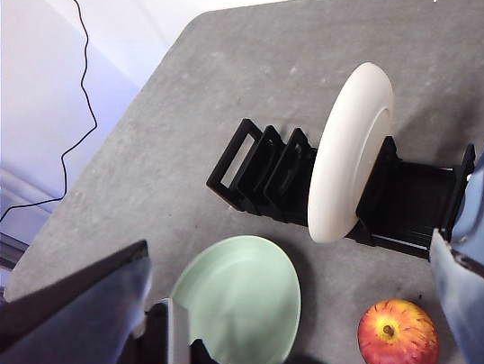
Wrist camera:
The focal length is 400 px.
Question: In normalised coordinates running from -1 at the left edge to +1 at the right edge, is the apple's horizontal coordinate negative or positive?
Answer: positive

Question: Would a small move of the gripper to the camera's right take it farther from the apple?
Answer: no

